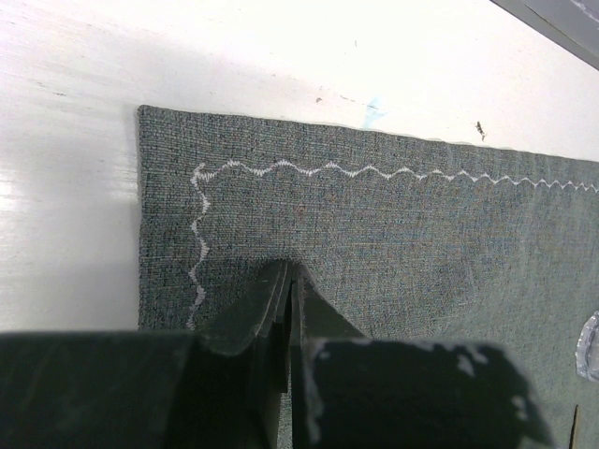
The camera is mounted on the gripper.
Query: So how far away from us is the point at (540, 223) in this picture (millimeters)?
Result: 260 mm
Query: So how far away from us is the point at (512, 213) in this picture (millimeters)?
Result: 239 mm
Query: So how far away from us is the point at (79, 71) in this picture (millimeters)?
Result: 105 mm
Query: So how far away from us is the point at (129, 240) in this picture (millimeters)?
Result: 119 mm
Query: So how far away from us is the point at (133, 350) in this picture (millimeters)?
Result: 33 mm
